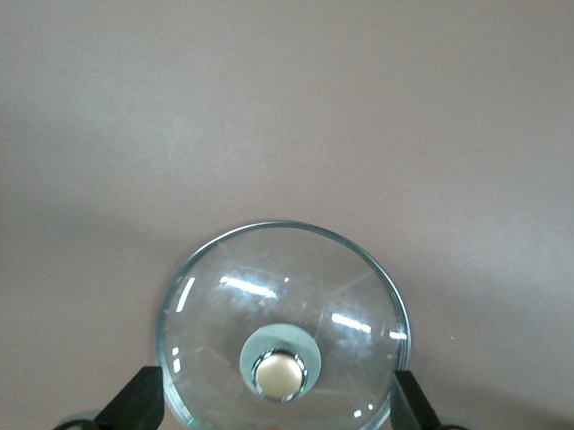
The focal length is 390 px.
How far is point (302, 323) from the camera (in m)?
0.365
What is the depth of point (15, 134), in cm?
34.6
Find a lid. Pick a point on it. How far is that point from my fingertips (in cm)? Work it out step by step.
Where the fingertips would meet: pixel (277, 390), depth ≈ 16.4 cm
Lid: pixel (279, 290), depth ≈ 36.1 cm
Ahead = object depth − fingertip depth = 36.1 − 16.4 = 19.7 cm
Right of the fingertips ≈ -1.1 cm
Down from the fingertips ≈ -1.9 cm
Straight-line distance = √(ahead² + right² + down²) = √(19.7² + (-1.1)² + (-1.9)²) = 19.8 cm
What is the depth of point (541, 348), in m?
0.370
